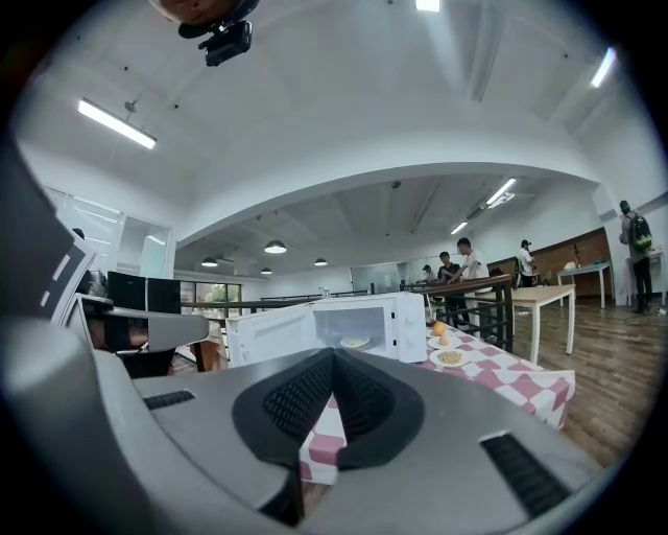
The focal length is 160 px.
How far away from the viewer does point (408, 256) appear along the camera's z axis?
4.232 meters

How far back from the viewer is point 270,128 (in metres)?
1.631

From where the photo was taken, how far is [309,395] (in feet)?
0.251

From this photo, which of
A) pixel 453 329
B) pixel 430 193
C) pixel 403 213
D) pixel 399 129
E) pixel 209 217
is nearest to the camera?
pixel 453 329

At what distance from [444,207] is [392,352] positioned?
4007 millimetres

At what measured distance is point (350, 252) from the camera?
4603mm

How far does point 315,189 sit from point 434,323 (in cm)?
161.0

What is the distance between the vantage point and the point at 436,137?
3.865 feet

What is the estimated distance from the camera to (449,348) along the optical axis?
0.512 meters

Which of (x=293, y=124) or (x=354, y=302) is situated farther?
(x=293, y=124)

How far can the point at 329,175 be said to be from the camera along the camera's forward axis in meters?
1.485

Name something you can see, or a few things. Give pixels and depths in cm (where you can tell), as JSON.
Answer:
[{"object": "red-and-white checkered cloth", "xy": [513, 375]}, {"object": "orange fruit", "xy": [439, 328], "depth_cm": 67.5}, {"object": "dark railing", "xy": [492, 298]}, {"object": "white microwave", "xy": [409, 322], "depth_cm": 48.9}]

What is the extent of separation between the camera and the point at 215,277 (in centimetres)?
465.8

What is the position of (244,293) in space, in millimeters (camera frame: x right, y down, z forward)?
(-3029, 866, 5037)

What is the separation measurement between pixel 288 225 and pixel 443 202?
370.4 centimetres

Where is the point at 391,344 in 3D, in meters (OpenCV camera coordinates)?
(0.216, 0.275, 0.517)

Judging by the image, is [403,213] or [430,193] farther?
[403,213]

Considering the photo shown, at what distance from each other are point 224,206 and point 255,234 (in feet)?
6.853
